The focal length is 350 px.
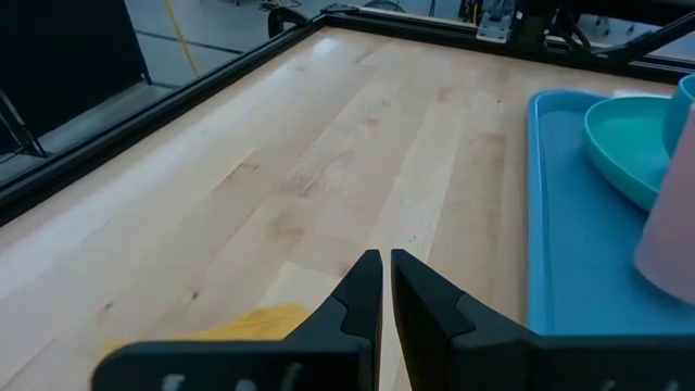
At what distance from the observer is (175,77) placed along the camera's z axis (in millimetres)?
2322

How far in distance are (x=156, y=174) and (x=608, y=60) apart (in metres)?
0.68

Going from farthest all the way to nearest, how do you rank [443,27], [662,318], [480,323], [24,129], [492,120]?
[24,129], [443,27], [492,120], [662,318], [480,323]

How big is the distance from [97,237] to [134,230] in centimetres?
2.7

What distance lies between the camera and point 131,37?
6.963 ft

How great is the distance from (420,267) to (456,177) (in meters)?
0.27

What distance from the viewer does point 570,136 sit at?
41.1cm

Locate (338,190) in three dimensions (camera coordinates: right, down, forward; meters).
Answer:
(-0.012, -0.008, 0.333)

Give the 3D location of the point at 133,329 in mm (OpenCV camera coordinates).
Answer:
(-145, 87, 232)

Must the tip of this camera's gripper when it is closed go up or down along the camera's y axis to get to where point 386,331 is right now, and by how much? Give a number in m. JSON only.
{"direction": "down", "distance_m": 0.070}

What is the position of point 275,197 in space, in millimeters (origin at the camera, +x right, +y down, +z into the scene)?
(-69, -2, 325)

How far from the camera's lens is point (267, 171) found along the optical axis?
348 millimetres

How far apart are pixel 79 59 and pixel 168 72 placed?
579 mm

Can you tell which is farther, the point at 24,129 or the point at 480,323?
the point at 24,129

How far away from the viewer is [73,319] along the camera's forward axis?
0.23 metres

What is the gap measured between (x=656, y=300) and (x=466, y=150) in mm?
205

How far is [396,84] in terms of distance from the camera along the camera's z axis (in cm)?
50.3

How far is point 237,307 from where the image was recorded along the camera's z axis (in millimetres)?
246

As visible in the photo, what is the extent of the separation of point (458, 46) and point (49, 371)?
68.2 centimetres

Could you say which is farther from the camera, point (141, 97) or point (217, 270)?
point (141, 97)

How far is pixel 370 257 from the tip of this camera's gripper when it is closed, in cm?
1.1

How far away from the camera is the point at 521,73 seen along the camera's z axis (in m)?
0.56

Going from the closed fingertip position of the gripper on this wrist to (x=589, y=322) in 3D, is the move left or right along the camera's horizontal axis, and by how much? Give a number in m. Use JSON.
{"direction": "right", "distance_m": 0.153}

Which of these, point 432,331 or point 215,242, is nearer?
point 432,331

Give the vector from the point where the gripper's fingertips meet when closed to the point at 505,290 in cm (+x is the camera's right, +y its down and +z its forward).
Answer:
(10.6, 4.9, 15.2)

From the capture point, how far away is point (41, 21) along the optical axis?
5.364 ft

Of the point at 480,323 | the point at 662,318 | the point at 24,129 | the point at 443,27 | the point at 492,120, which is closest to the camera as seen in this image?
the point at 480,323
